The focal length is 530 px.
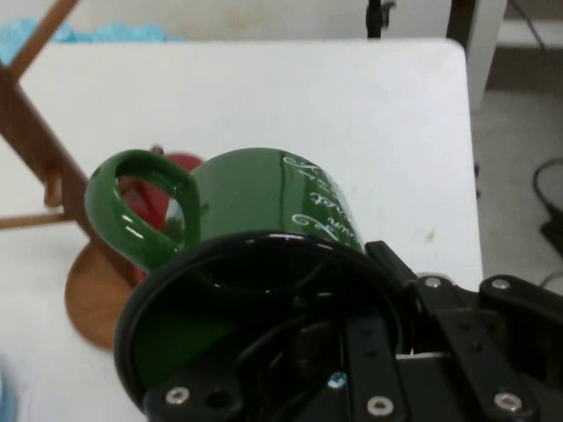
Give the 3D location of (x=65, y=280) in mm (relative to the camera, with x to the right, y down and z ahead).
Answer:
(-216, 70, 534)

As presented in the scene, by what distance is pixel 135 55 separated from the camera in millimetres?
711

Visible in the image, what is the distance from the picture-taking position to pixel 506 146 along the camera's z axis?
1.232 meters

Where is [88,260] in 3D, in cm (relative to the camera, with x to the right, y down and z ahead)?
(-18.7, 4.9, 51.8)

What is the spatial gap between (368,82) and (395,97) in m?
0.040

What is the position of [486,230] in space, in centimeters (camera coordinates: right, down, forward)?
(43.3, 4.3, 113.2)

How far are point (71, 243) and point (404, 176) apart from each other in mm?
354

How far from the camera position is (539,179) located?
118.0cm

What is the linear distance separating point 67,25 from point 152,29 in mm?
138

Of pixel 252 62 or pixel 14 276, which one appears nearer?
pixel 14 276

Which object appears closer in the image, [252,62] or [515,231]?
[252,62]

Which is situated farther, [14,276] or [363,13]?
[363,13]

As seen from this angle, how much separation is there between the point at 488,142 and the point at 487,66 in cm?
18.0

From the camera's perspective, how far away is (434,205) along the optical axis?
1.752ft

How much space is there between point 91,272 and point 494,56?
3.997ft

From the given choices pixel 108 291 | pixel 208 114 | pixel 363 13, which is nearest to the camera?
pixel 108 291

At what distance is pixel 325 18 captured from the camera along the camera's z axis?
1.106 meters

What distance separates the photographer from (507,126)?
1261 millimetres

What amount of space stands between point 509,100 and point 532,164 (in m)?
0.190

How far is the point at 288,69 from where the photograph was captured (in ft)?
2.181

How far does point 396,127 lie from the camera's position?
0.593 metres

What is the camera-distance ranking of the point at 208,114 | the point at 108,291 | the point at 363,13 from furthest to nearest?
1. the point at 363,13
2. the point at 208,114
3. the point at 108,291

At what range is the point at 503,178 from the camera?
1.192 meters
